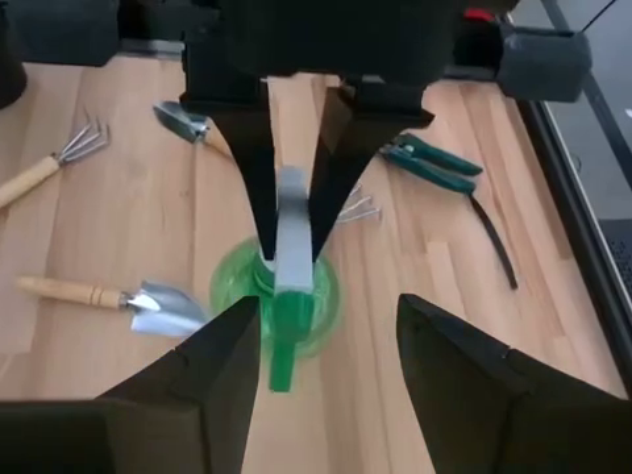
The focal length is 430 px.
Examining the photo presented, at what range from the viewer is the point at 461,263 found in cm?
43.5

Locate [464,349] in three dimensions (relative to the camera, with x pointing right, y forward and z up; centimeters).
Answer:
(2.6, 7.6, -2.0)

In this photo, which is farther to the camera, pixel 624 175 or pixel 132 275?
pixel 624 175

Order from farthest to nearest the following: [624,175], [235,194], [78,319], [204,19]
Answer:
[624,175] → [235,194] → [78,319] → [204,19]

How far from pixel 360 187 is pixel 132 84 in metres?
0.293

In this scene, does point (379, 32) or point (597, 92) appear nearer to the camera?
point (379, 32)

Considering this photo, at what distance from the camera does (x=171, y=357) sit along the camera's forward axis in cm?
6.8

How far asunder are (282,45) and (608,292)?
455 millimetres

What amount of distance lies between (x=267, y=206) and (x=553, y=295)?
37.2 centimetres

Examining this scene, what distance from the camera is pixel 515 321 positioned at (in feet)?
1.364

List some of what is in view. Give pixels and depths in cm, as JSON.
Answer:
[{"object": "bottle", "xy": [278, 296], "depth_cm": 15.0}]

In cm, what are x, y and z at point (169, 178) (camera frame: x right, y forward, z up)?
(-15.5, 44.1, 6.2)

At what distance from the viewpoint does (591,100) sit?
1779 millimetres

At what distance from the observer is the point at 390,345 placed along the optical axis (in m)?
0.392

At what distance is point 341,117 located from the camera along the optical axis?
6.09 inches

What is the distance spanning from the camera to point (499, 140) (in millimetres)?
510

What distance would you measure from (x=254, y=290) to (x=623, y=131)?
78.23 inches

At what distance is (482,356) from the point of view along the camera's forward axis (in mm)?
73
